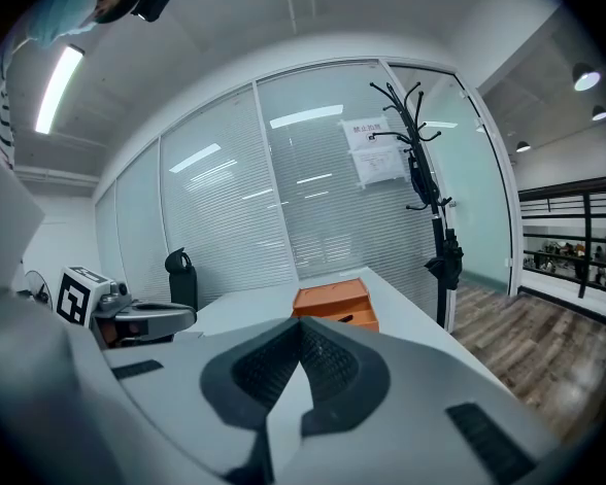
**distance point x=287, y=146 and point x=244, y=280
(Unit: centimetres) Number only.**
97

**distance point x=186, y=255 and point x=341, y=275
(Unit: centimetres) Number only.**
112

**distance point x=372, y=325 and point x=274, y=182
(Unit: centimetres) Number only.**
93

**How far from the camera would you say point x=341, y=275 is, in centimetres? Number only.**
91

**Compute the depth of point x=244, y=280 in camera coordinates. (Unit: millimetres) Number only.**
1042

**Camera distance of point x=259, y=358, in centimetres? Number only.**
6

